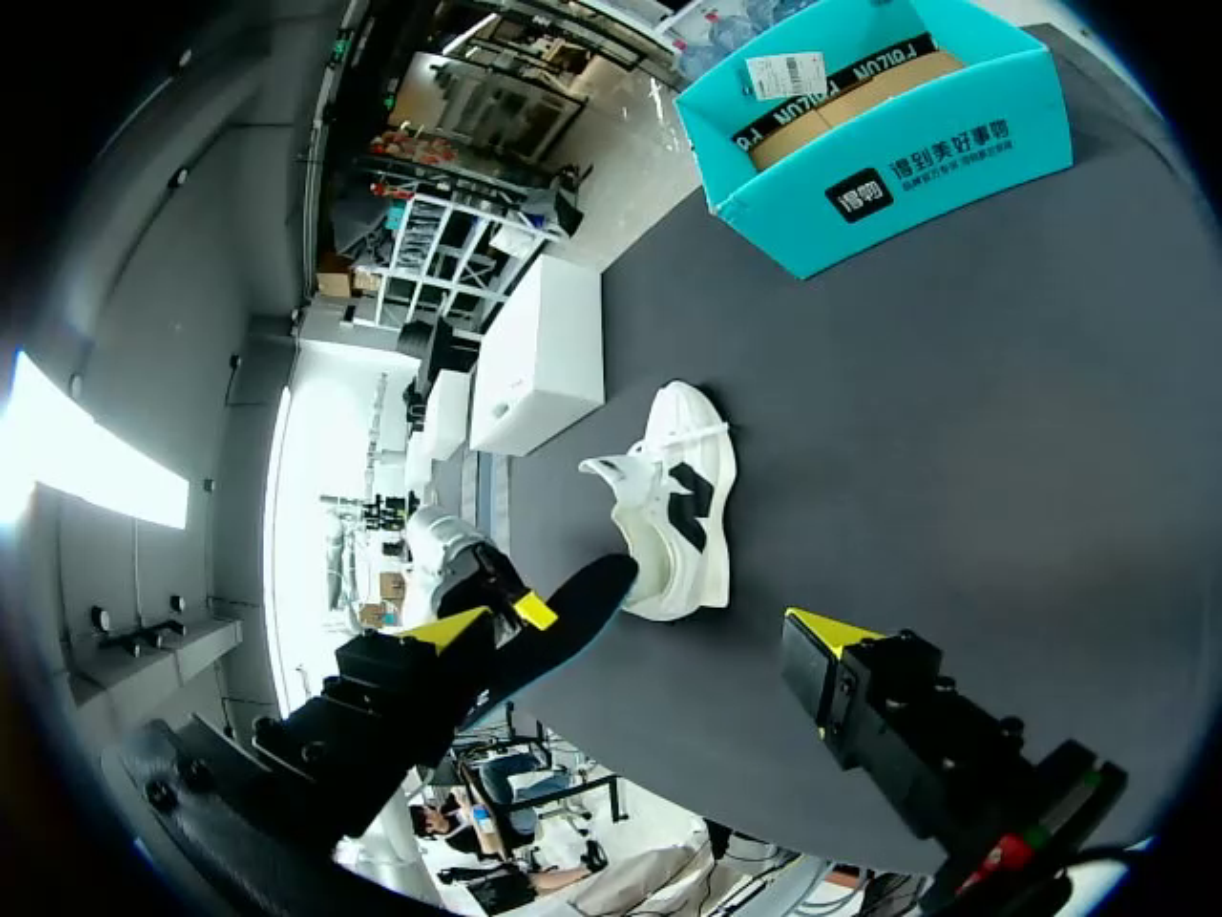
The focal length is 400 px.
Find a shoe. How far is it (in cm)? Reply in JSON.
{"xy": [673, 482], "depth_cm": 43.8}
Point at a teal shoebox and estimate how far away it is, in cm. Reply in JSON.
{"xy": [808, 214], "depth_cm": 30.0}
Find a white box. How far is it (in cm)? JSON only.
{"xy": [541, 352], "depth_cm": 63.3}
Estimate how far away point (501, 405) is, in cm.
90.4
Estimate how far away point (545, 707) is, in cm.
80.2
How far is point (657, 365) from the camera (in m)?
0.600
